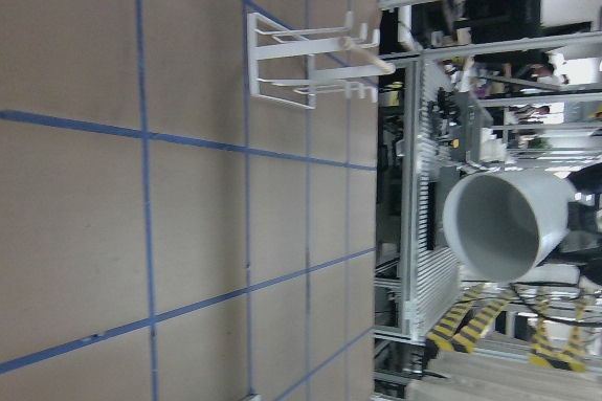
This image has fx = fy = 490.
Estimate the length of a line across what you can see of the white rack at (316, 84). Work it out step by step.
Actual size: about 22.8 cm
Edge pixels: (248, 61), (380, 59)
Apparent size = sqrt((380 - 248)^2 + (61 - 59)^2) = 132 px
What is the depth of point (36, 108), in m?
0.477
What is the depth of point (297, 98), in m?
0.958
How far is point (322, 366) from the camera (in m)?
1.176
